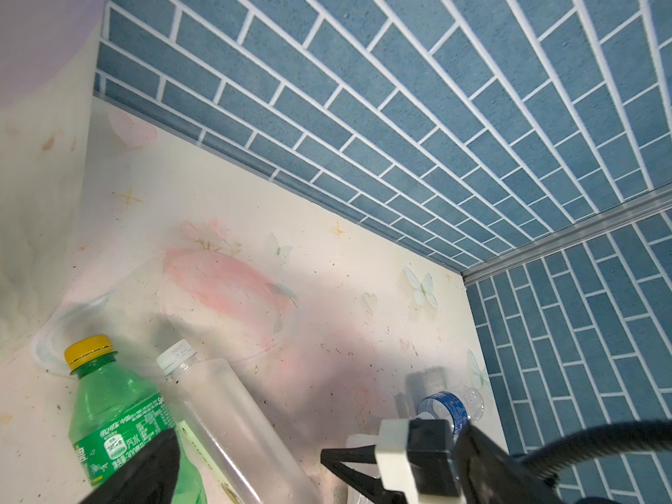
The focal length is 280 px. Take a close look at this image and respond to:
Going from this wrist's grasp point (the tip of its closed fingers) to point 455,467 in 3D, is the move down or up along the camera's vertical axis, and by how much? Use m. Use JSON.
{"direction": "down", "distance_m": 0.051}

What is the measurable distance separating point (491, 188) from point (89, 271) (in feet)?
2.094

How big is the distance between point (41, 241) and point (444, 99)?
0.452 metres

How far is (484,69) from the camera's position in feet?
1.275

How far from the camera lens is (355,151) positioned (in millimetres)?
479

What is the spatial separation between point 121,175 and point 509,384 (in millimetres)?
887

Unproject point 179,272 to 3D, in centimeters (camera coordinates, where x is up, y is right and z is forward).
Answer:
(-2.4, -18.3, 31.5)

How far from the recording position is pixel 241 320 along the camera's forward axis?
1.115 feet

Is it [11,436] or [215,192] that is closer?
[11,436]

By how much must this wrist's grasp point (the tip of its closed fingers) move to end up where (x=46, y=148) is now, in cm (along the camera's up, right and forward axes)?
(9.4, -9.8, 1.0)

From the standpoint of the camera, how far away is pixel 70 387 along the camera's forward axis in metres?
0.217

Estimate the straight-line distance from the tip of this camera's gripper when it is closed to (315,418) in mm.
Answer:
299

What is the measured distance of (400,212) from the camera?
2.030ft

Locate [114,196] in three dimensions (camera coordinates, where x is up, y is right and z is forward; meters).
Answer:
(0.057, -0.249, 0.304)

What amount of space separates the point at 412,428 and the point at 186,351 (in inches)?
8.09

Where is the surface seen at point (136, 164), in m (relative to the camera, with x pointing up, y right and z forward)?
(0.098, -0.245, 0.336)

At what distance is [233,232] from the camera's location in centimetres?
38.7

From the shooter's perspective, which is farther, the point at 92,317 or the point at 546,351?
the point at 546,351

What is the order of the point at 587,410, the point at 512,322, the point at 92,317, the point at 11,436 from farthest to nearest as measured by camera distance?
the point at 512,322
the point at 587,410
the point at 92,317
the point at 11,436

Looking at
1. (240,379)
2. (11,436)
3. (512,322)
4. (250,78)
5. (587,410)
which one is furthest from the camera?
(512,322)

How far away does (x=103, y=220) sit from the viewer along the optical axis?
0.940ft

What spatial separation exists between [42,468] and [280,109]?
430 mm

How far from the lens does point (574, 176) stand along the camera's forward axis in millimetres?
566

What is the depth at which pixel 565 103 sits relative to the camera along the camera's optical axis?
1.444 ft

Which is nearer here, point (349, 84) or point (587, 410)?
point (349, 84)

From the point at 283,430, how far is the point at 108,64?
46.3cm

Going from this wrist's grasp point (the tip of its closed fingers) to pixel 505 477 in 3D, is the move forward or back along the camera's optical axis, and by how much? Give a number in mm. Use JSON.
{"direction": "back", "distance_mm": 21}
